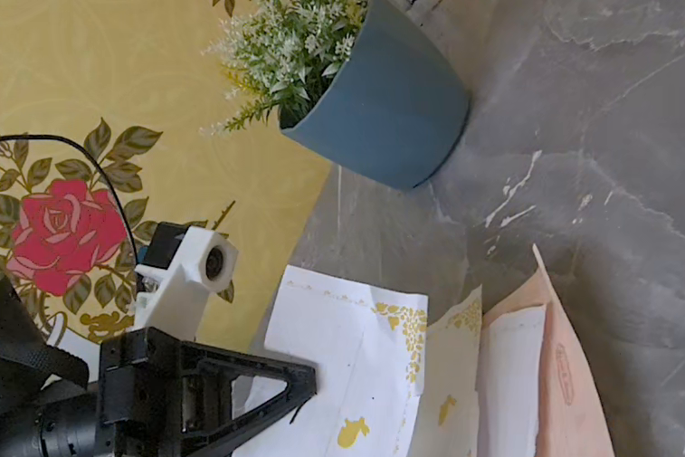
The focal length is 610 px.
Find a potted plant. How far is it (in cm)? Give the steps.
Location: (328, 58)
Edges: (233, 19), (468, 99)
Span in the image = √((468 − 233)² + (99 − 19)²) = 248 px
Real span ≈ 19.7 cm
Depth = focal length × real span / span in the image = 610 × 19.7 / 248 = 48.5 cm
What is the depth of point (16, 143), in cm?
65.5
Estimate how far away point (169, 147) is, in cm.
72.2
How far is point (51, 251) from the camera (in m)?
0.68
